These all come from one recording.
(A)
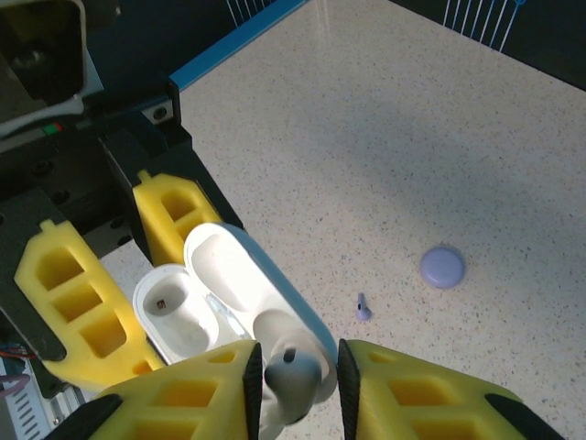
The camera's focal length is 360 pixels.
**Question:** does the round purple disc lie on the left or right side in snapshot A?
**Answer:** Right.

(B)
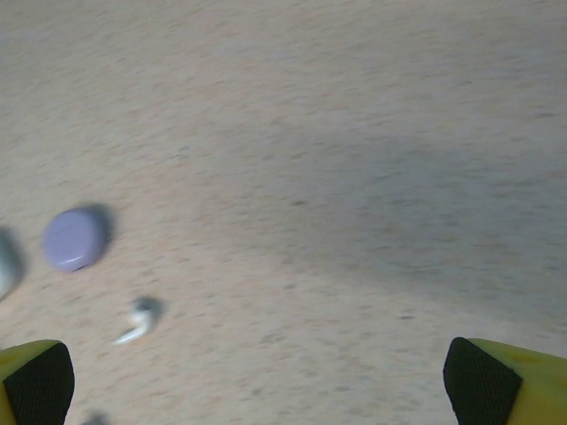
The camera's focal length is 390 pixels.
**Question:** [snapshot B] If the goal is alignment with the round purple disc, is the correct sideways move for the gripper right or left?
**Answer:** Left.

